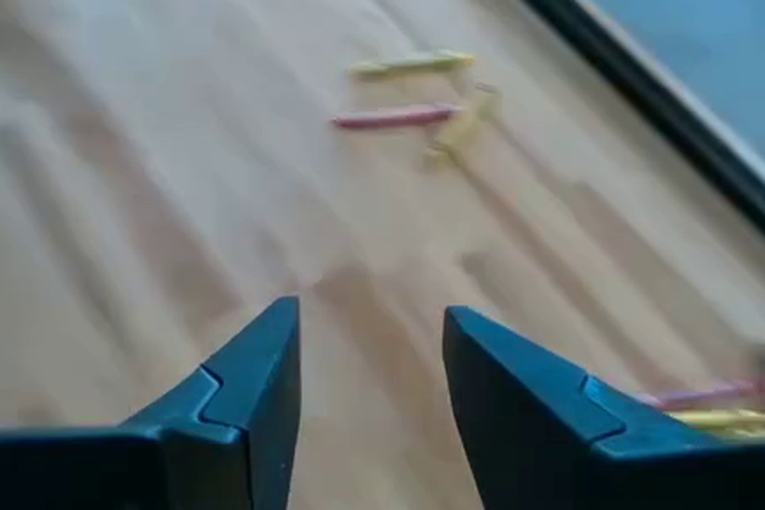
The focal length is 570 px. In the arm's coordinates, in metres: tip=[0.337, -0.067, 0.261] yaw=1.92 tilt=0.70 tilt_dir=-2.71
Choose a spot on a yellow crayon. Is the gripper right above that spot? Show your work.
Yellow crayon: pixel (436, 61)
Spot straight below the gripper: (377, 400)
Offset right in the image ≈ 0.052 m
Offset up in the image ≈ 0.253 m
Image right, in the arm's axes = (cos(yaw), sin(yaw)) = (cos(1.92), sin(1.92)) = (-0.342, 0.940)
Image up, in the arm's axes = (-sin(yaw), cos(yaw)) = (-0.940, -0.342)
Move = offset right * image right + offset up * image up = 0.052 * (-0.342, 0.940) + 0.253 * (-0.940, -0.342) = (-0.256, -0.038) m
Target = tip + move = (0.337, -0.067) + (-0.256, -0.038) = (0.081, -0.105) m
Distance to move = sqrt((-0.256)^2 + (-0.038)^2) = 0.259 m
Lined up (within 0.02 m)? 0.259 >= 0.02, so no
